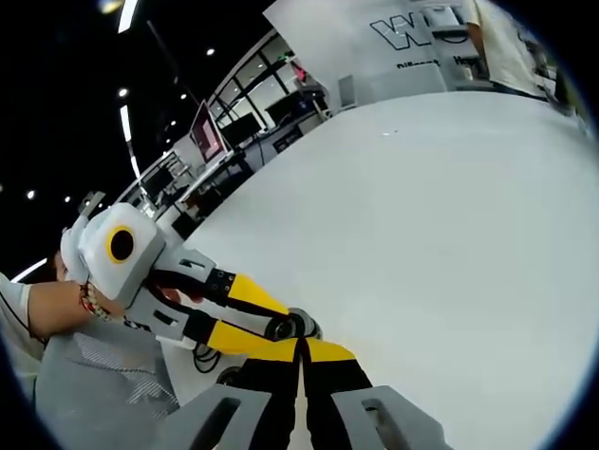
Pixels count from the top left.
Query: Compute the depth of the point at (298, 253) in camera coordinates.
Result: about 22.4 cm
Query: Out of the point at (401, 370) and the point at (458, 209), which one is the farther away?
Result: the point at (458, 209)
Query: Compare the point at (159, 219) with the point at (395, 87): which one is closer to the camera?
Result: the point at (395, 87)
